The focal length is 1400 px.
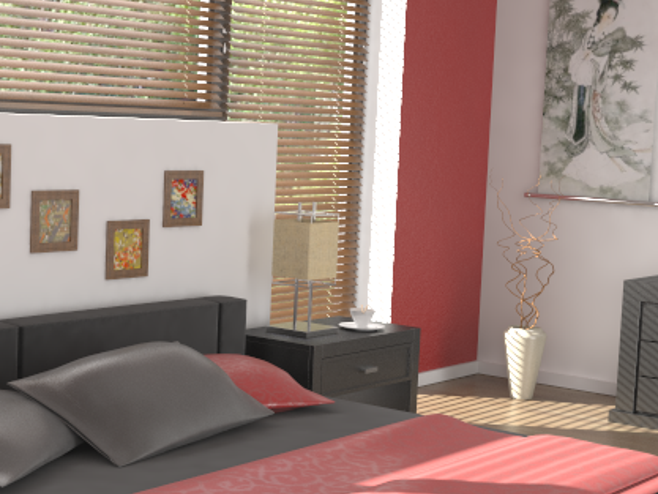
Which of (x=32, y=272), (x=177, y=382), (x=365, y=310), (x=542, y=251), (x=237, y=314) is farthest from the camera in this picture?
(x=542, y=251)

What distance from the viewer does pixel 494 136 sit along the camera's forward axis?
690 centimetres

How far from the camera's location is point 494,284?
22.7 ft

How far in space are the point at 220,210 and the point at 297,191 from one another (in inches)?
34.5

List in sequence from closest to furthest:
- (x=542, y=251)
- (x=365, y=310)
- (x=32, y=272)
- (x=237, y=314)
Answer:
(x=32, y=272) → (x=237, y=314) → (x=365, y=310) → (x=542, y=251)

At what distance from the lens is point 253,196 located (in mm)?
5321

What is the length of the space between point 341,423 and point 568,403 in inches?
92.5

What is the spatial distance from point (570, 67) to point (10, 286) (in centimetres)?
324

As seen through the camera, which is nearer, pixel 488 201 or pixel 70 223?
pixel 70 223

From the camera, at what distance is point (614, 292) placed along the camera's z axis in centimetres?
656

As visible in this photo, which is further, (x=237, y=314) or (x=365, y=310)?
(x=365, y=310)

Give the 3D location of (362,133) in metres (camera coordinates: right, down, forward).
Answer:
(0.15, -0.52, 6.39)

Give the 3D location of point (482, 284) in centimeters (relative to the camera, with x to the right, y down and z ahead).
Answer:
(76, 19, 698)

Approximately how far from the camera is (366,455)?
3716mm

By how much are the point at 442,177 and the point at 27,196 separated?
2.65m

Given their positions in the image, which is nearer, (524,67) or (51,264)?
(51,264)

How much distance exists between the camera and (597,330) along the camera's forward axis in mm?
6616

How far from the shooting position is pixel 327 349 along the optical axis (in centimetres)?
504

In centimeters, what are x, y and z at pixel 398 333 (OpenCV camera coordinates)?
(27, 34, 541)

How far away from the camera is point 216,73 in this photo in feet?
18.2

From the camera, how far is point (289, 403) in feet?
14.1

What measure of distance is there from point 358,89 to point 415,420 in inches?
98.9

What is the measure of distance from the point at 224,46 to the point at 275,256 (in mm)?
918
